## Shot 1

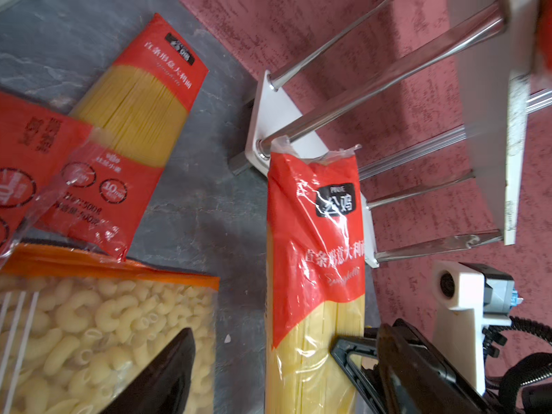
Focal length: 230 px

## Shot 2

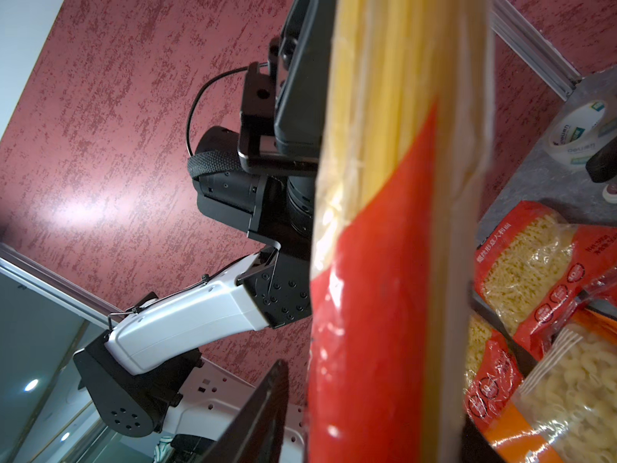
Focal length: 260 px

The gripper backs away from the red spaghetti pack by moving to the left.
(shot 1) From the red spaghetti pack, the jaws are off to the right as seen in the photo.
